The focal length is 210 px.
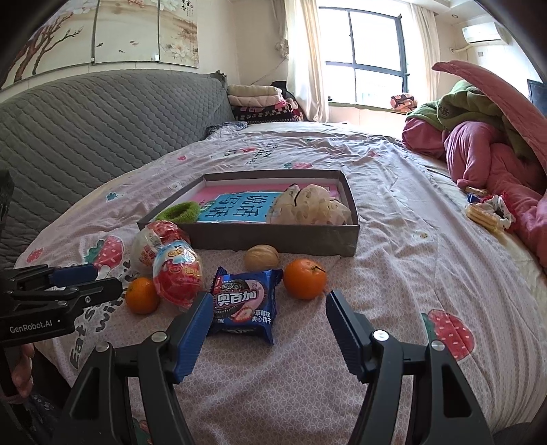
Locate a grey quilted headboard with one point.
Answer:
(85,120)

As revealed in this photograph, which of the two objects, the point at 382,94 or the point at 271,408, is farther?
the point at 382,94

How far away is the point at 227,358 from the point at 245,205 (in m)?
0.253

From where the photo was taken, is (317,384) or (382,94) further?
(382,94)

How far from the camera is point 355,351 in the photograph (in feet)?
0.227

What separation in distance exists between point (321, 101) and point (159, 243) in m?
2.778

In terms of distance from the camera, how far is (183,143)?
1113mm

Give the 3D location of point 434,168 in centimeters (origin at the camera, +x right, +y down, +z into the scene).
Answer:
(56.2, -24.6, 53.5)

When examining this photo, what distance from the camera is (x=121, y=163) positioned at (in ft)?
2.316

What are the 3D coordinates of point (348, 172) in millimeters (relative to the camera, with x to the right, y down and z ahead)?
(189, -164, 473)

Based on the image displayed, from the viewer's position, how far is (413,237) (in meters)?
0.243

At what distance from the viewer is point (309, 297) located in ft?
0.570

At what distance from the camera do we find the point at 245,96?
5.469 feet

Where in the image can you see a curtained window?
(373, 51)

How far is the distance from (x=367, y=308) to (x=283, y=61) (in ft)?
9.972

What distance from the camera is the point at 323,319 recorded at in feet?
0.536

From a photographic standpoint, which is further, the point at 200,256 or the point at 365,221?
the point at 365,221

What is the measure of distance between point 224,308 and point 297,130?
1.255 metres

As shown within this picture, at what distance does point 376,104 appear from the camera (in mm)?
2264
